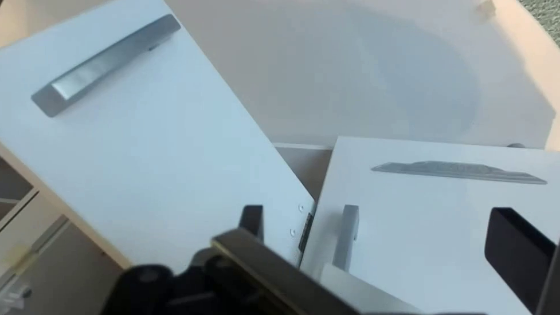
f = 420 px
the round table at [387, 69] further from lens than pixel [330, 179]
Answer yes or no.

Yes.

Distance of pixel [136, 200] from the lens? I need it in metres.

~0.252 m.

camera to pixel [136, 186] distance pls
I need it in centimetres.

~25.5 cm.

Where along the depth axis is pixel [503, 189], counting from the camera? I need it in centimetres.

~38.3 cm.

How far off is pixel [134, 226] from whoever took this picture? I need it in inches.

~9.6 in.

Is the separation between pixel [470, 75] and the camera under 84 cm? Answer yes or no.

Yes.

